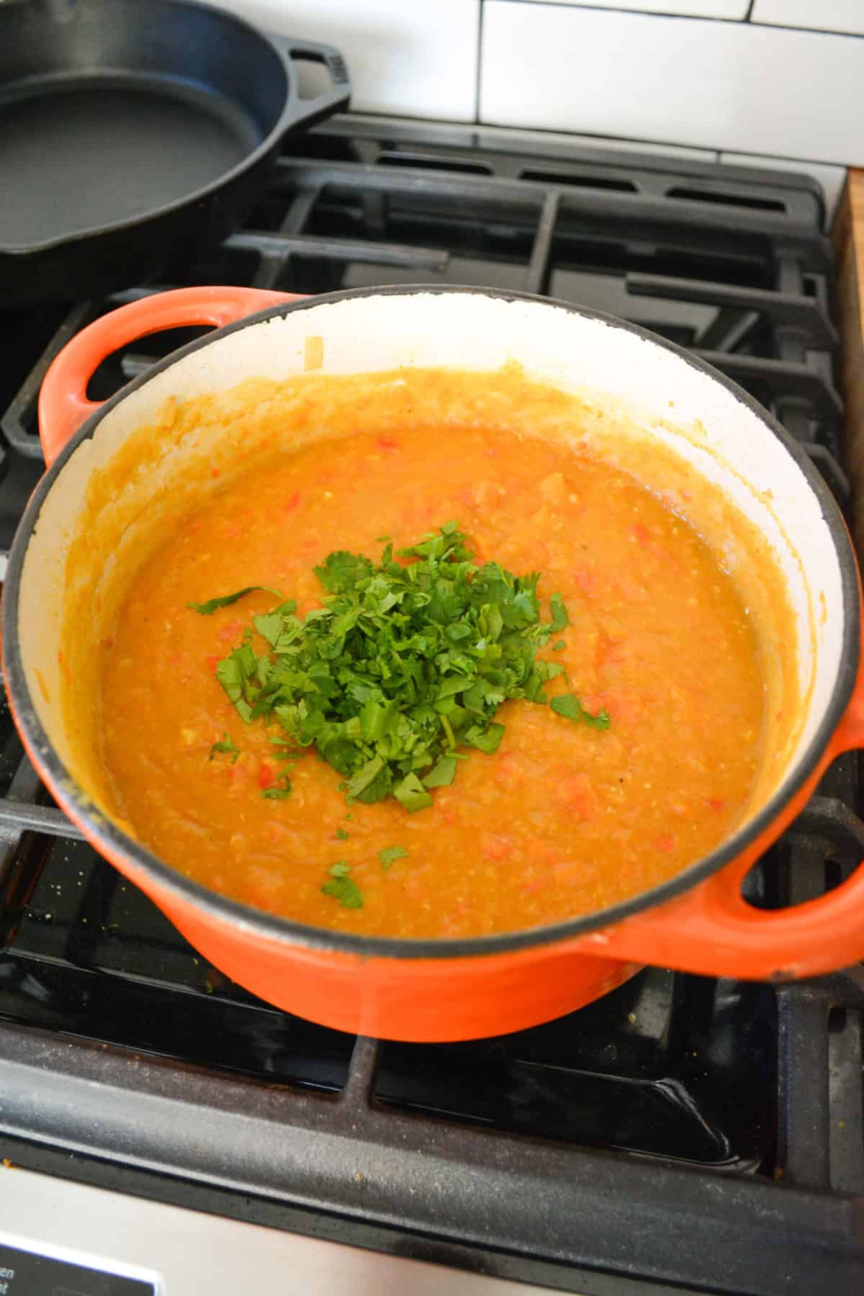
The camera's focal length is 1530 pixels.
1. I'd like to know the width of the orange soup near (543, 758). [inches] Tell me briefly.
In reality, the orange soup near (543, 758) is 8.7 in wide.
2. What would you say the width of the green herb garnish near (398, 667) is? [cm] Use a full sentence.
To fit around the green herb garnish near (398, 667), the fingers should spread 11.3 cm.
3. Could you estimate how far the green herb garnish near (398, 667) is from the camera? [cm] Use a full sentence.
From where the picture was taken, the green herb garnish near (398, 667) is about 49.4 cm away.
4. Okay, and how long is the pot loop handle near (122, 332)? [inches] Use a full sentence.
Measured along its longest side, the pot loop handle near (122, 332) is about 3.7 in.
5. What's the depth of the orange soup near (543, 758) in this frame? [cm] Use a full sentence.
From where the picture was taken, the orange soup near (543, 758) is about 50.0 cm away.
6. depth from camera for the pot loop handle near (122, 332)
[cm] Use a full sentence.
Looking through the camera, the pot loop handle near (122, 332) is about 50.5 cm away.
